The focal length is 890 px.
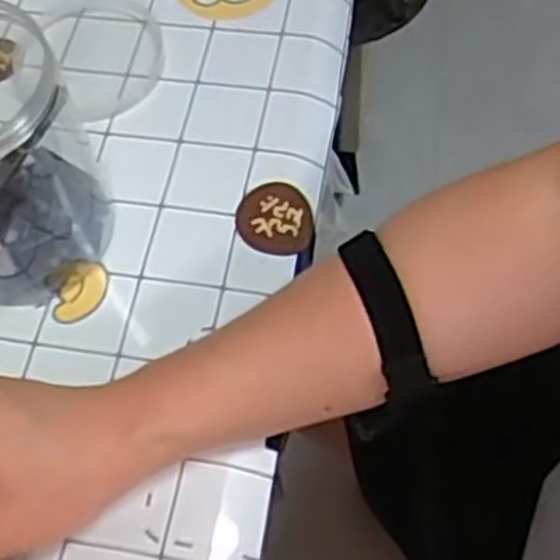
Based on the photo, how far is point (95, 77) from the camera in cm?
59.8

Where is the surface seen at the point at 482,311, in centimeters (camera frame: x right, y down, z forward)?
(9.5, 1.4, 42.7)

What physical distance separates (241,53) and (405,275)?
252 mm

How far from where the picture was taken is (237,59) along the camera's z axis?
0.599 m

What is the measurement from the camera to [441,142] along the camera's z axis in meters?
1.824

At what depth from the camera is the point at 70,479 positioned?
414mm

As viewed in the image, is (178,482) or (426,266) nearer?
(426,266)

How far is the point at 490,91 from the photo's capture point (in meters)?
1.802

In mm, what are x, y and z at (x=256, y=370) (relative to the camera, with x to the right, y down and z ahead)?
(-11, 42, 429)

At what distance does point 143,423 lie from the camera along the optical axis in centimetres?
42.0

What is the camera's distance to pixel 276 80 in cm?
59.0

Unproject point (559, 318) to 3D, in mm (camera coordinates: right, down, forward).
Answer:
(134, 17, 433)

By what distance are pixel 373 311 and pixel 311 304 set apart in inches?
1.23

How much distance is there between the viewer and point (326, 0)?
635 millimetres

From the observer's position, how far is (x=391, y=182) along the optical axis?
5.982ft

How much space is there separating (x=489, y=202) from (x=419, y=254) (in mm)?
41

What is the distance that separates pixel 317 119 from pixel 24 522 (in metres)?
0.304

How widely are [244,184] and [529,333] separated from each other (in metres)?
0.200

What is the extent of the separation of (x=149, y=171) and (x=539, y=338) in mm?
258
